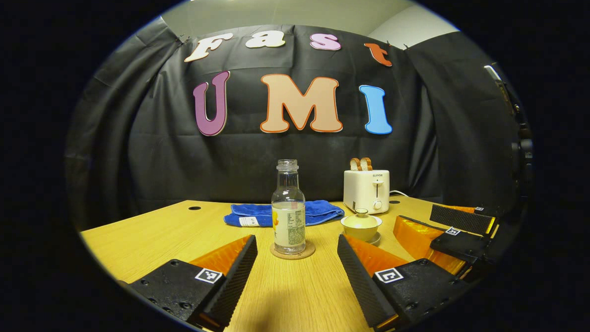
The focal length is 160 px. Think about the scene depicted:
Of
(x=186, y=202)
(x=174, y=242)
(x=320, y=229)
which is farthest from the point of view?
(x=186, y=202)

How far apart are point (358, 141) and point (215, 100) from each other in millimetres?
728

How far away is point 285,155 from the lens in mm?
673

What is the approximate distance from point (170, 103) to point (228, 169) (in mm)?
612

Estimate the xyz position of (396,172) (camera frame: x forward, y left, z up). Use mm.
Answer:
(670, -502, -37)

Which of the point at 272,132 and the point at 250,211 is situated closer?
the point at 250,211

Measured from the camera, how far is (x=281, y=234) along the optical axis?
0.836ft

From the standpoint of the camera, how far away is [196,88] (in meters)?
0.655

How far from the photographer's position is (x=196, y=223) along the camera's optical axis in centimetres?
39.8

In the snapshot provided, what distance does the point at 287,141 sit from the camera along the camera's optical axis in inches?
26.38

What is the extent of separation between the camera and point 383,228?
0.343m

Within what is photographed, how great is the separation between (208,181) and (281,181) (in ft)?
1.842

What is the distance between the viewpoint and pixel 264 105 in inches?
26.18

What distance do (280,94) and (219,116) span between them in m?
0.307

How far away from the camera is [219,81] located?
65.6cm

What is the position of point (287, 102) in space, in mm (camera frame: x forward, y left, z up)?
(663, 34, 322)

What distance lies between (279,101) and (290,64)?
273 mm

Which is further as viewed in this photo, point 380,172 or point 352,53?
point 352,53

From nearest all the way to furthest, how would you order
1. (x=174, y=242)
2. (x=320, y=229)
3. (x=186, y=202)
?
(x=174, y=242) → (x=320, y=229) → (x=186, y=202)

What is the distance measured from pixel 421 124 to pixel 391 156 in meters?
0.302

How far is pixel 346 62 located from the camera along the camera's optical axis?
0.674 metres

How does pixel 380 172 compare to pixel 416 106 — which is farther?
pixel 416 106

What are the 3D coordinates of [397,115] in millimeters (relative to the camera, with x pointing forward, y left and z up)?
(670, -536, 302)
